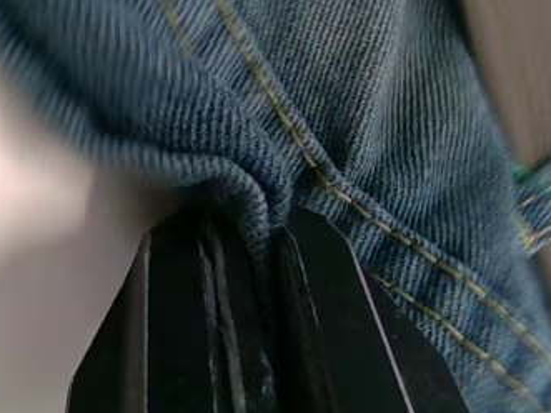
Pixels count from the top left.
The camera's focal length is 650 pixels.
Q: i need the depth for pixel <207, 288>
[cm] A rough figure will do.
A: approximately 7 centimetres
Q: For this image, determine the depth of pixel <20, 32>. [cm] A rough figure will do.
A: approximately 7 centimetres
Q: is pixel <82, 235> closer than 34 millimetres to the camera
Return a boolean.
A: false
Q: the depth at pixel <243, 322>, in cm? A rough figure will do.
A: approximately 7 centimetres
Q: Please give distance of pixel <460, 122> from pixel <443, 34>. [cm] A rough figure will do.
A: approximately 2 centimetres
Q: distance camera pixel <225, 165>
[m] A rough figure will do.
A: approximately 0.08 metres
